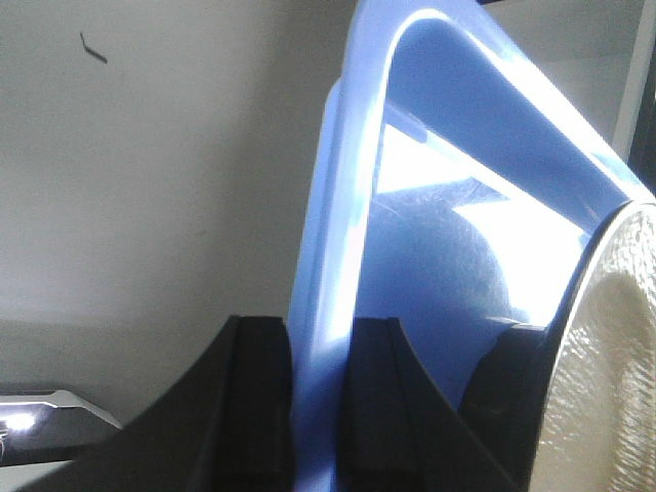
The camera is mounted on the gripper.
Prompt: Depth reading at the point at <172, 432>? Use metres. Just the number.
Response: 0.069

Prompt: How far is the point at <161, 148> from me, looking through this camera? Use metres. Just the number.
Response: 1.123

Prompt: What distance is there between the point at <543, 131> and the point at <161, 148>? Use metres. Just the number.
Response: 1.021

